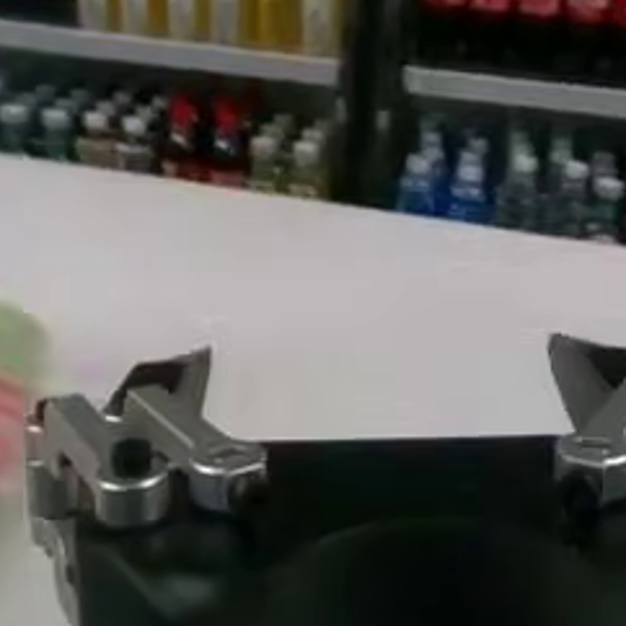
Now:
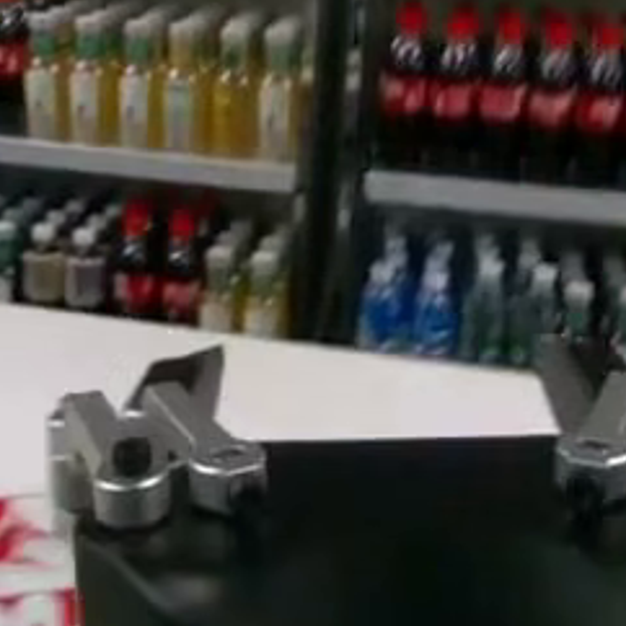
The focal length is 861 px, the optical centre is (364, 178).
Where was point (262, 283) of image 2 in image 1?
[304, 172]
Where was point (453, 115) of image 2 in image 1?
[493, 12]
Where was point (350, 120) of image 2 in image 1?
[391, 15]
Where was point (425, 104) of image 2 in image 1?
[465, 1]
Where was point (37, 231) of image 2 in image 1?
[89, 119]
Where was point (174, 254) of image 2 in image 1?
[220, 143]
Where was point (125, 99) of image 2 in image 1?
out of view
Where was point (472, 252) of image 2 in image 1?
[505, 147]
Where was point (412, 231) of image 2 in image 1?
[448, 126]
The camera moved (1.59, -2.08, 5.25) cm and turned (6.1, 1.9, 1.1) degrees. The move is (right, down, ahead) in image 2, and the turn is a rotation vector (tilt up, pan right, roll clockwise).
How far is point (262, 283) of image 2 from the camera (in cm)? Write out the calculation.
Same point in image 1: (304, 172)
Lens distortion: small
With the camera's turn undone = (304, 172) rotated by (-6.1, -1.9, -1.1) degrees = (276, 266)
Shift in y = 266 - 283 = -17 px
Pixels from centre = 266 - 178 = 88 px
Depth = (focal length * move down - pixels from centre * move ahead) / shift = (861 * (-2.08) - 88 * 5.25) / (-17) = (-1790.88 - 462) / (-17) = -2252.88 / (-17) = 132.5 cm
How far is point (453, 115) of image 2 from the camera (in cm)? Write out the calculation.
Same point in image 1: (493, 12)
Lens distortion: small
With the camera's turn undone = (493, 12) rotated by (-6.1, -1.9, -1.1) degrees = (460, 104)
Shift in y = 104 - 115 = -11 px
Pixels from centre = 104 - 178 = -74 px
Depth = (focal length * move down - pixels from centre * move ahead) / shift = (861 * (-2.08) - (-74) * 5.25) / (-11) = (-1790.88 - (-388.5)) / (-11) = -1402.38 / (-11) = 127.5 cm
